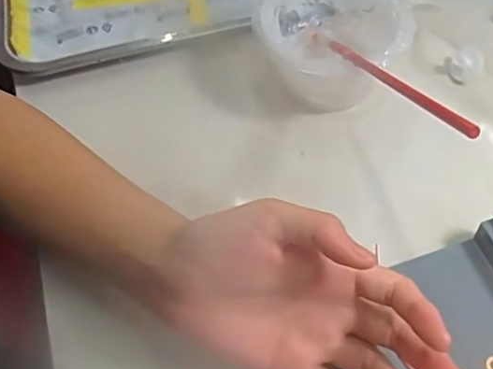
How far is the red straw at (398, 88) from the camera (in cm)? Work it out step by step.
Edge pixels: (328, 40), (479, 135)
Physical size ≈ 10.7 cm
Apparent size = sqrt((479 - 328)^2 + (135 - 40)^2) = 178 px
Focal length ≈ 590 px
Distance = focal length * physical size / apparent size = 590 * 10.7 / 178 = 35.5 cm
